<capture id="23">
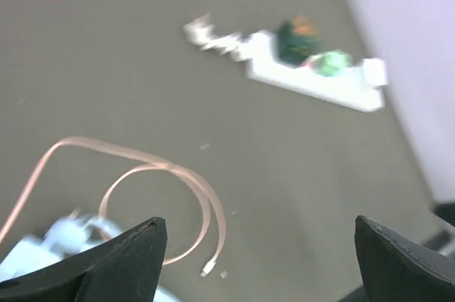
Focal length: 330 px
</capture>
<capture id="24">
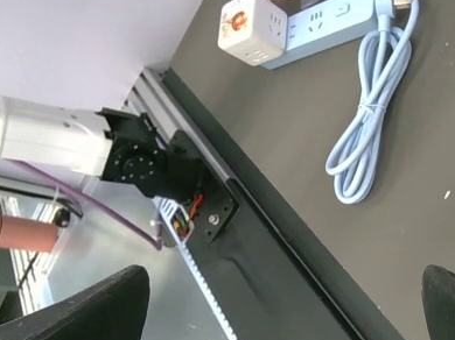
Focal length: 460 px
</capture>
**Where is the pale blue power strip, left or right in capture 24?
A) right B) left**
A)

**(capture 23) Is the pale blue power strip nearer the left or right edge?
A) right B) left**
B)

